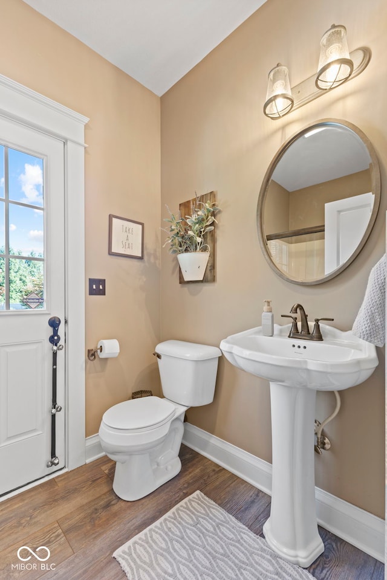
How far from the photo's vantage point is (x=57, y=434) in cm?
165

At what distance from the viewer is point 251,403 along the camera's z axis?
63.3 inches

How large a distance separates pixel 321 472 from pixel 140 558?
89cm

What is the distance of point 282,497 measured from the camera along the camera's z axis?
114 cm

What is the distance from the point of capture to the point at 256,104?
160cm

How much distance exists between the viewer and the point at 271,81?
1.41 m

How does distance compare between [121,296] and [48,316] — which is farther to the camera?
[121,296]

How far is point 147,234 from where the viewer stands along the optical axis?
2148mm

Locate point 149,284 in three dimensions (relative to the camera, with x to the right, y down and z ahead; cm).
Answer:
(-35, -4, 217)

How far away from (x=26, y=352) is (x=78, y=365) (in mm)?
311

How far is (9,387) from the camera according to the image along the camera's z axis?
4.87 feet

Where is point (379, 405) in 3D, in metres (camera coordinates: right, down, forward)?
(0.79, 0.49, 1.15)

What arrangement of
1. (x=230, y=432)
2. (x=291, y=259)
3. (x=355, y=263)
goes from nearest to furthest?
(x=355, y=263) → (x=291, y=259) → (x=230, y=432)

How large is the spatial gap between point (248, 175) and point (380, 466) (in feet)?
5.16

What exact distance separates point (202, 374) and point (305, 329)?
2.32ft

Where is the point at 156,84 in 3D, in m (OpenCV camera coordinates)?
(-0.29, -1.61, 2.13)

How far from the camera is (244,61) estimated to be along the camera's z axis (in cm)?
166

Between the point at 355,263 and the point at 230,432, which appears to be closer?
the point at 355,263

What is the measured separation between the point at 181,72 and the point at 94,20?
640mm

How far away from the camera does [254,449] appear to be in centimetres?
158

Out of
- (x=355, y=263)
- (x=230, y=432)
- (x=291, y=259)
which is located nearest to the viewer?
(x=355, y=263)

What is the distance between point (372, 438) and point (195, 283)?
1.29 meters
